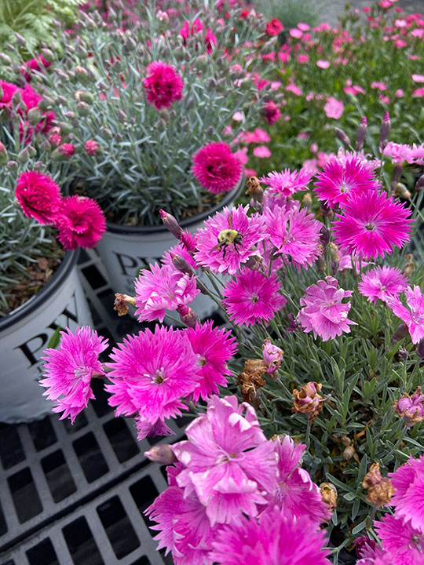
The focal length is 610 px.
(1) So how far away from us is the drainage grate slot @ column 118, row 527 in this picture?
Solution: The drainage grate slot @ column 118, row 527 sits about 0.449 metres away.
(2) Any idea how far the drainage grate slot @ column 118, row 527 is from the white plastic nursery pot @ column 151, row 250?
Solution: 0.228 metres
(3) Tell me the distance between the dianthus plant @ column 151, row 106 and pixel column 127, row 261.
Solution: They're about 0.141 metres apart.
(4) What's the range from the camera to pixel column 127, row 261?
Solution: Somewhere near 0.554 metres.
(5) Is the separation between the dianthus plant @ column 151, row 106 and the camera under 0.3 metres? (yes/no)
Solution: No
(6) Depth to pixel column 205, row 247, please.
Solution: Pixel column 205, row 247 sits about 0.347 metres away.
